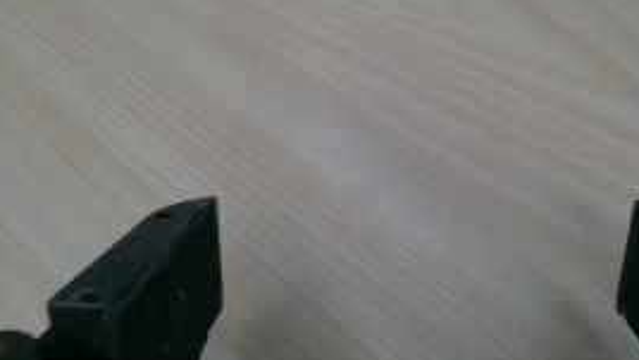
the spot at (520, 208) depth value (inches) = 4.7
lens-to-spot at (492, 101) distance (inches) = 5.4
distance camera to the spot at (294, 313) (inches) = 4.4
the spot at (625, 220) camera depth (inches) = 4.5
the spot at (234, 213) camera depth (inches) = 4.9
lens-to-spot at (501, 194) distance (inches) = 4.8
